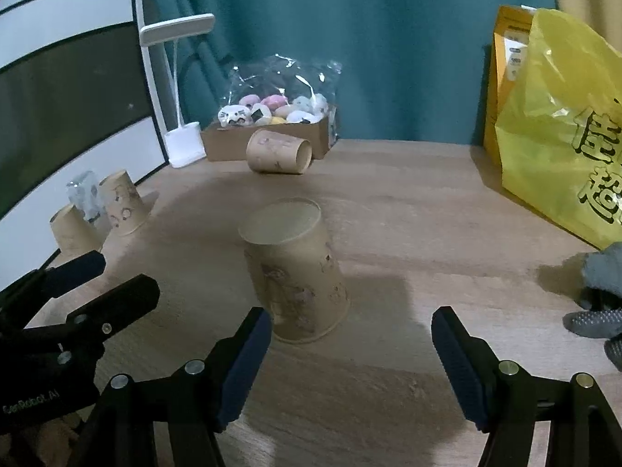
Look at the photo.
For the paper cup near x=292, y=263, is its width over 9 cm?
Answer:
no
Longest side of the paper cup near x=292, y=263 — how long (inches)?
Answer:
Roughly 3.8 in.
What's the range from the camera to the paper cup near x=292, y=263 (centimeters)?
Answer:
Estimated at 16.0 cm.
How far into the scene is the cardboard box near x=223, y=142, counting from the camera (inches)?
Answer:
Depth: 18.7 in.
